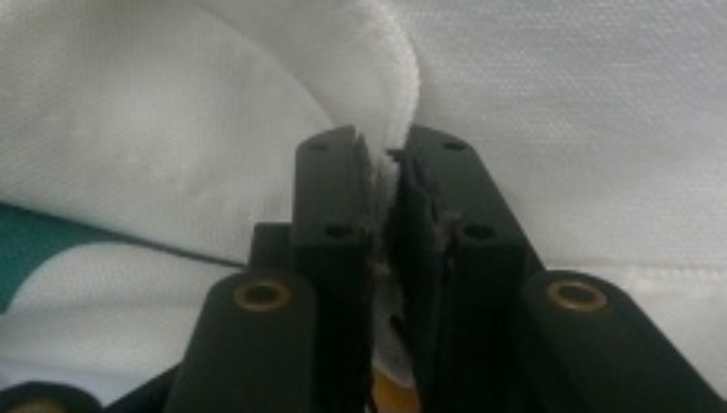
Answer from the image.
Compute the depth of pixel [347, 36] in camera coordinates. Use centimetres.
9.0
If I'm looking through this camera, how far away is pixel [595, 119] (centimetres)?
11.2
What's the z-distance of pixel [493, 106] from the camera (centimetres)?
11.3
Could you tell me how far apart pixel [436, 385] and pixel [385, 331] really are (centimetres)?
1.8
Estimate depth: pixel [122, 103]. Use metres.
0.110
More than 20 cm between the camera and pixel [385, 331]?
no
